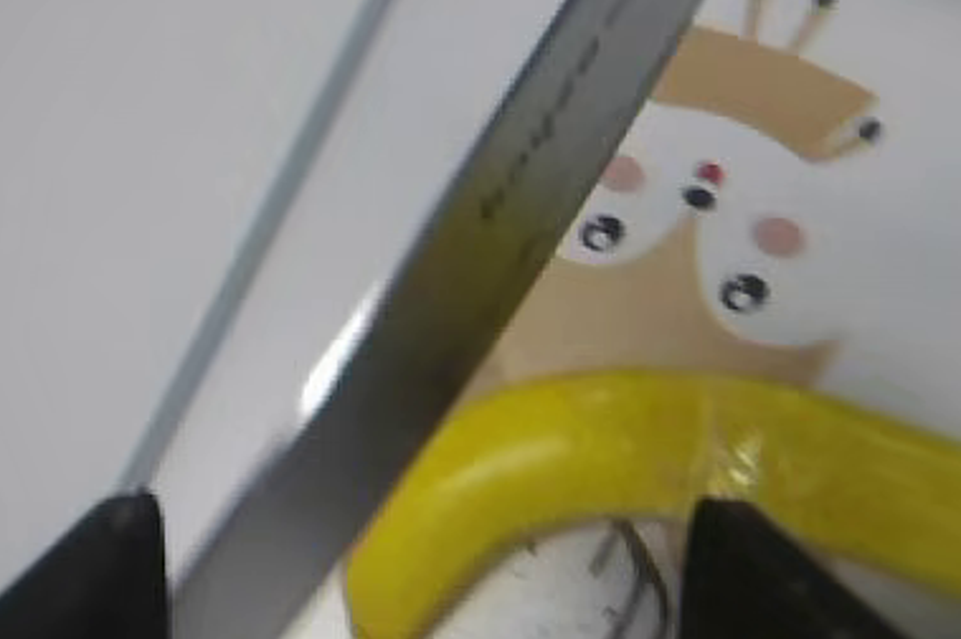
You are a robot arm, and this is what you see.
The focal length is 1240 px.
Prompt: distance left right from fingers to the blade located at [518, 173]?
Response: 3.0 centimetres to the right, roughly.

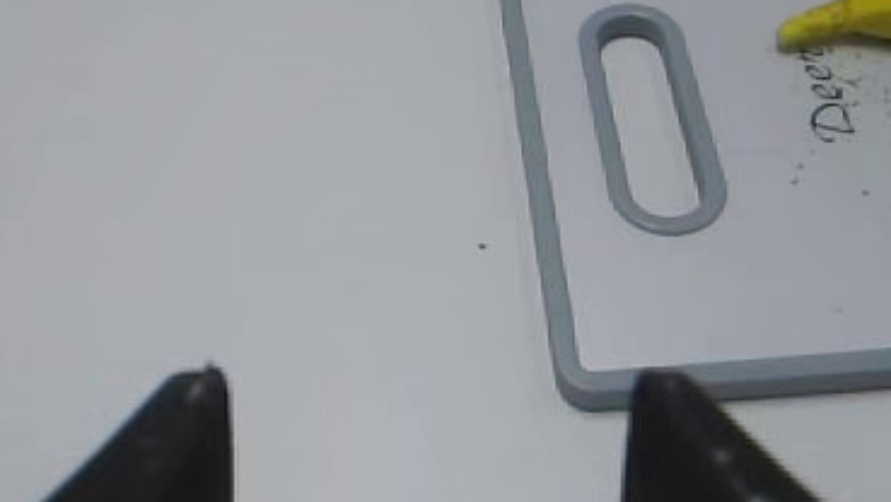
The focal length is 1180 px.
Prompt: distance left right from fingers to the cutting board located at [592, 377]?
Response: 5.5 centimetres to the right, roughly.

